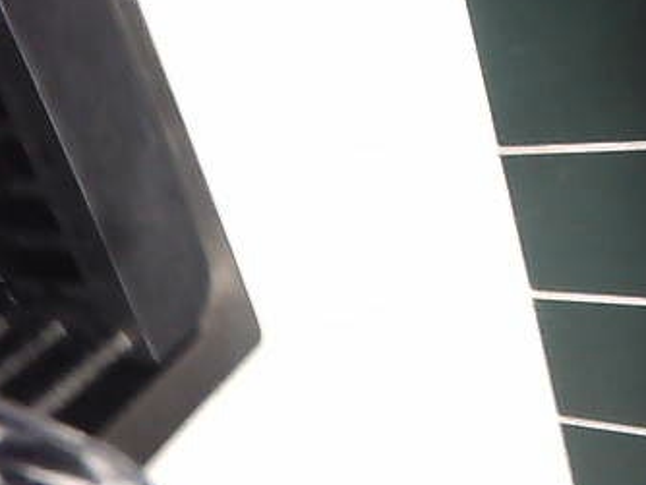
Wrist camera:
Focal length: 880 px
Question: Check which of the surface at (604,176) and the surface at (167,142) is farther from the camera.
Answer: The surface at (604,176)

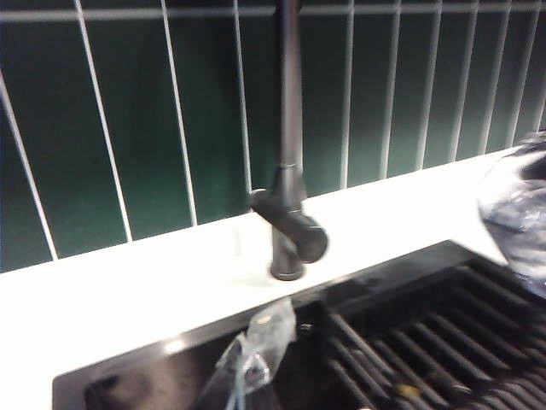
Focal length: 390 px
Question: Check which of the surface at (422,200) and the surface at (172,386) is farther from the camera.
Answer: The surface at (422,200)

